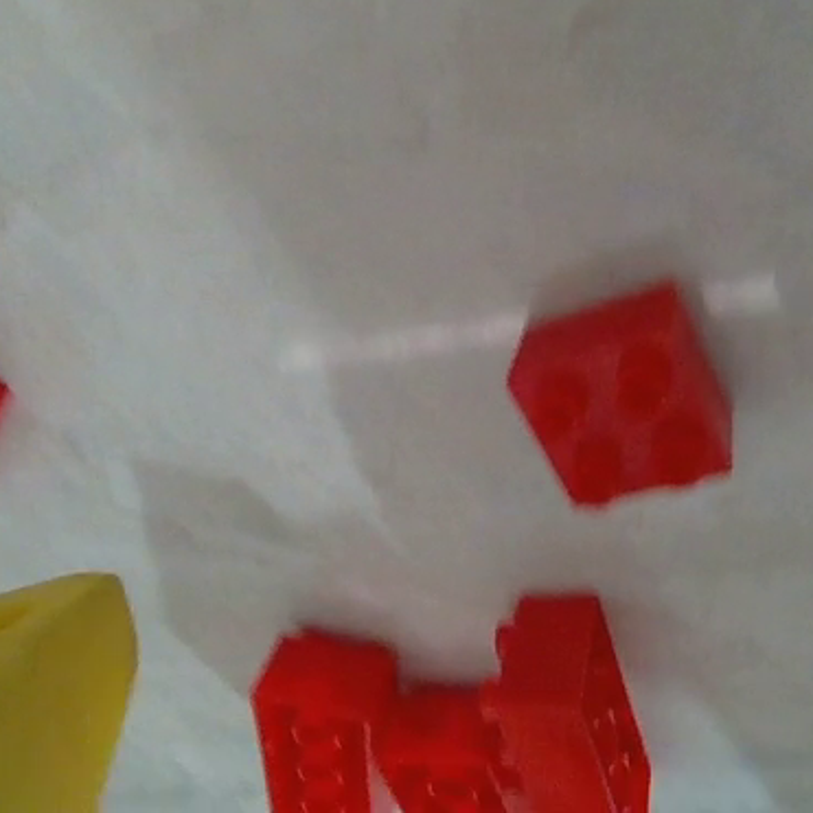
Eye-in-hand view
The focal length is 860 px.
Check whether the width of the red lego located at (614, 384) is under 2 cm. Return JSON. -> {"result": false}
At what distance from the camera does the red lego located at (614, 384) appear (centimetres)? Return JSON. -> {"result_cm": 14.8}
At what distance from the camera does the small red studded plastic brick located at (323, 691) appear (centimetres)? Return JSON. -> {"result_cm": 21.6}
